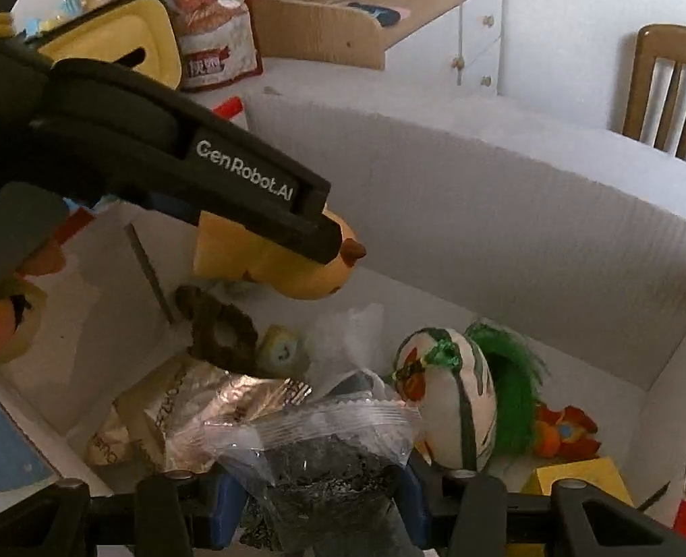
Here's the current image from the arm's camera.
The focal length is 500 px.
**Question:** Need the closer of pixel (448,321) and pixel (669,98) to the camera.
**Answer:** Pixel (448,321)

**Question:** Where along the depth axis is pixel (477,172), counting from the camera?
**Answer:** 233 mm

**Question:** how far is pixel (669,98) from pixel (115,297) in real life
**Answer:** 993 mm

